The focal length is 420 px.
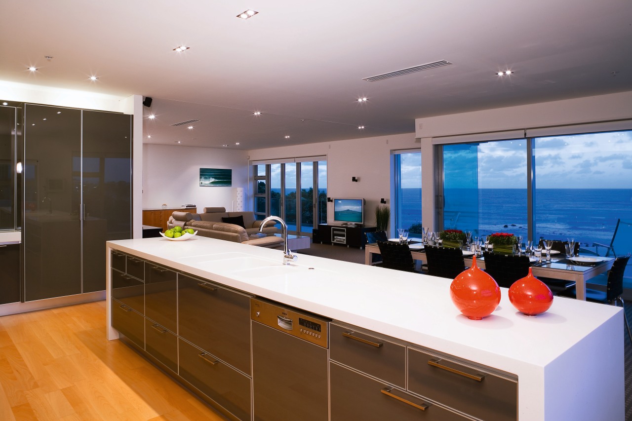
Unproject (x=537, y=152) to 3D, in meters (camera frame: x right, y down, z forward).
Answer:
(3.38, -0.89, 6.41)

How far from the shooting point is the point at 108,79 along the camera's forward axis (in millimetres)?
4711

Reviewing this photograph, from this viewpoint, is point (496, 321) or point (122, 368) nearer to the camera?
point (496, 321)

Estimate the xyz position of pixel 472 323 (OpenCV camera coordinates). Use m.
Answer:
(0.57, 0.41, 1.53)

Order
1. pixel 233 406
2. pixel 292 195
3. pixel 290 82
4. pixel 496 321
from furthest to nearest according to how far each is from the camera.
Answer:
pixel 292 195, pixel 290 82, pixel 233 406, pixel 496 321

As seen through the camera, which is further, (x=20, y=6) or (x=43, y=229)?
(x=43, y=229)

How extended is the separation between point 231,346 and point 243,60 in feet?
9.11

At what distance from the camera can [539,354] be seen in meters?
1.22

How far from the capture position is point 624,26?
10.7ft

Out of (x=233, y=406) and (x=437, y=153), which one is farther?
(x=437, y=153)

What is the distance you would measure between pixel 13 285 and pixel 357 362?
4.73 metres

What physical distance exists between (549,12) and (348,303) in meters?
2.62

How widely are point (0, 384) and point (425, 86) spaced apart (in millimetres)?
4997

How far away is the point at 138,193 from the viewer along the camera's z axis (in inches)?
219

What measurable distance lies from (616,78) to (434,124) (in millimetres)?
2891

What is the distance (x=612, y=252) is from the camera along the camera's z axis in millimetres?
5898

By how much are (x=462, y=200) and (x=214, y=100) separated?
444cm

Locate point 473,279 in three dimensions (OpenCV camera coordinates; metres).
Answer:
(0.57, 0.25, 1.53)

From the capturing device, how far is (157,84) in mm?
4980

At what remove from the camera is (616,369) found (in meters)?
1.68

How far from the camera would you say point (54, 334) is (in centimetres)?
414

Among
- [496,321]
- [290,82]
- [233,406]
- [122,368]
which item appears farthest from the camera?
[290,82]

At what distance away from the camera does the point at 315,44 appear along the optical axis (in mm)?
3592
